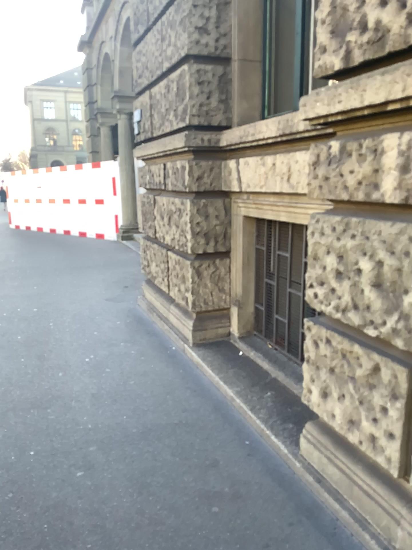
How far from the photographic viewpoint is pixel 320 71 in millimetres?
1913

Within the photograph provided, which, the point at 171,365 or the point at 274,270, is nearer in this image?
the point at 274,270

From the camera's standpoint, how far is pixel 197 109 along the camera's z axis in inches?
140

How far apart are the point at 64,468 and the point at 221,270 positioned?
1.96 meters

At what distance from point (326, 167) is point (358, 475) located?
131 centimetres

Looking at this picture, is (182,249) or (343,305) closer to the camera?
(343,305)

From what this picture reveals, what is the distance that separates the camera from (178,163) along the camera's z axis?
393 centimetres

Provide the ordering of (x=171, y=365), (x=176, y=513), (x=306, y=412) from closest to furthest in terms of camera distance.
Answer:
1. (x=176, y=513)
2. (x=306, y=412)
3. (x=171, y=365)

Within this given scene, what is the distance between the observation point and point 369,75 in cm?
161

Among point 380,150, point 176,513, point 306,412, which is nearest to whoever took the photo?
point 380,150

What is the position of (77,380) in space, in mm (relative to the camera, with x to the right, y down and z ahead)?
(-984, 856, 3455)

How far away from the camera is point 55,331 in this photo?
14.9ft

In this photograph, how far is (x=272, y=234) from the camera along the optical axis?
338 centimetres

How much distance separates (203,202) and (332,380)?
2076 mm

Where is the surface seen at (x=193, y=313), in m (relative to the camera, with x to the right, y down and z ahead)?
(-0.10, 0.39, 3.90)

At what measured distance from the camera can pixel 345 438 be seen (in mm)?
1991

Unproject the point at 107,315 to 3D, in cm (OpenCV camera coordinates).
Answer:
(-108, 52, 496)

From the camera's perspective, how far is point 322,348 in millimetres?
2086

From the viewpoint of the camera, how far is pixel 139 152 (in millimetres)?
4680

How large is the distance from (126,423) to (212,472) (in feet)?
2.42

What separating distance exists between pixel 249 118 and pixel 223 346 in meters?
1.88

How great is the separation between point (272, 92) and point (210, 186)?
3.25 ft

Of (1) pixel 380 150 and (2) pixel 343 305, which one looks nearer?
(1) pixel 380 150
